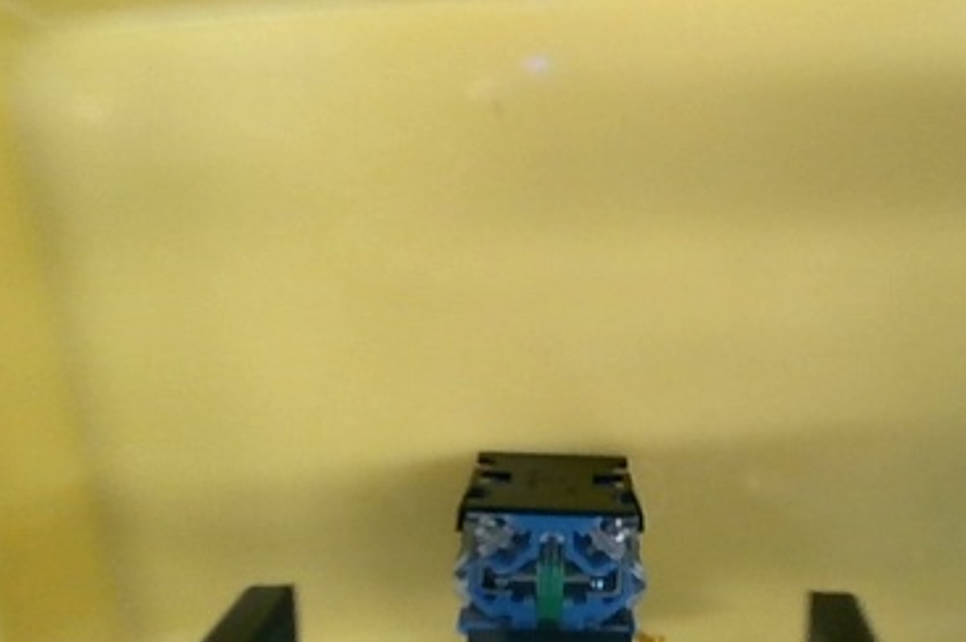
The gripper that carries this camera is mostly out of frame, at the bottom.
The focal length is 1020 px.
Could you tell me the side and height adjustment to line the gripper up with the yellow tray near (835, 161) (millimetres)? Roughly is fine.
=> right 54, up 73
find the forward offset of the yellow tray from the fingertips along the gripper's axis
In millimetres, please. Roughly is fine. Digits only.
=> 54
